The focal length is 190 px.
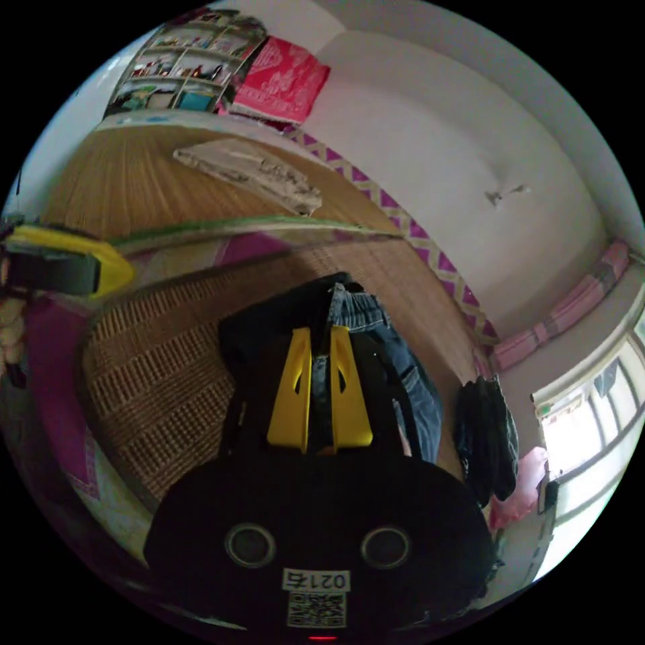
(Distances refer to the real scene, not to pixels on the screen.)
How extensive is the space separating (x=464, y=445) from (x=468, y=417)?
9.3cm

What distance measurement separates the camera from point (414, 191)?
57.58 inches

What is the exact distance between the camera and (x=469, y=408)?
471mm

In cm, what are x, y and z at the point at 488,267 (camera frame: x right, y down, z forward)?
(166.4, -59.8, 144.1)

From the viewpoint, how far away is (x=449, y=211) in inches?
55.00

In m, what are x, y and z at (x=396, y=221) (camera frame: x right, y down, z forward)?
(0.731, -1.060, 1.667)

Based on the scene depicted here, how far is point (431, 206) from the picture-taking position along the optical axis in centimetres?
146.1

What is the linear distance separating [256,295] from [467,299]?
6.888 feet

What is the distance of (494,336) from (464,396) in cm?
180.4

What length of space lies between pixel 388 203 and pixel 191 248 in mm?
1979

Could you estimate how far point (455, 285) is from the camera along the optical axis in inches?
64.68

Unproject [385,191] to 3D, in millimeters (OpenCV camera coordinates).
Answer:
(626, -1364, 1584)

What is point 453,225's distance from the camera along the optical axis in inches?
56.79

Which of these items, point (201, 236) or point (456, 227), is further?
point (456, 227)

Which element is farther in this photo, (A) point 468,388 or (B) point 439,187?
(B) point 439,187

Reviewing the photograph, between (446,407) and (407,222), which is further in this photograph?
(407,222)

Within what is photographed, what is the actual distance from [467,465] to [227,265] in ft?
2.565

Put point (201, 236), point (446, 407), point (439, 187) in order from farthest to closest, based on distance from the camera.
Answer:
1. point (439, 187)
2. point (446, 407)
3. point (201, 236)

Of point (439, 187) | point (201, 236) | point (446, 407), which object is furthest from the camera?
point (439, 187)

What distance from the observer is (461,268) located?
61.98 inches

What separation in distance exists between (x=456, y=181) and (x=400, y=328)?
1.870m

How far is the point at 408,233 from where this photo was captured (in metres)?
1.664

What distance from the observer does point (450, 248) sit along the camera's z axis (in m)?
1.551
